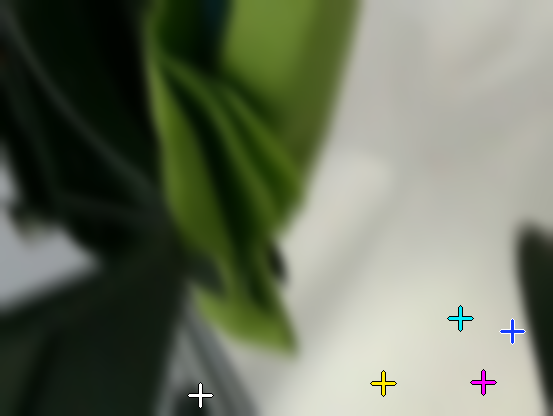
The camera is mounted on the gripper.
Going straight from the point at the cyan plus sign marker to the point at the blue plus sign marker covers 5 cm.
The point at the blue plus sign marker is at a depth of 43 cm.
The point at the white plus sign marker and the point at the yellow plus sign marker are 23 cm apart.
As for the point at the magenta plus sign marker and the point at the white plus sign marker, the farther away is the point at the white plus sign marker.
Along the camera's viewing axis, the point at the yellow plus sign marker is 50 cm out.
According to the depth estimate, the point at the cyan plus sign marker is 47 cm from the camera.
